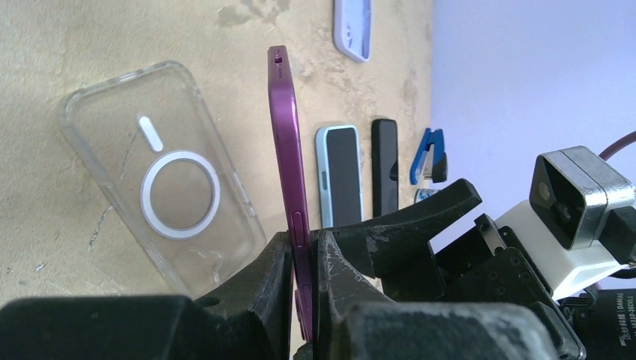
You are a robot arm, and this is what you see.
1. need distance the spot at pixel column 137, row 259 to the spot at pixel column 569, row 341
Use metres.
0.222 m.
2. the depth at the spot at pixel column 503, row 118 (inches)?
25.8 in.
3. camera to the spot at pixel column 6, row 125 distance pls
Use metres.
0.133 m.
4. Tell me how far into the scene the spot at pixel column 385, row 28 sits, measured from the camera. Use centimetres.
47.1 cm.
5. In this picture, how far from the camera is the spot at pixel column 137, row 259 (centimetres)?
18.1 cm.
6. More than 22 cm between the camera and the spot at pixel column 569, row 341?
No.
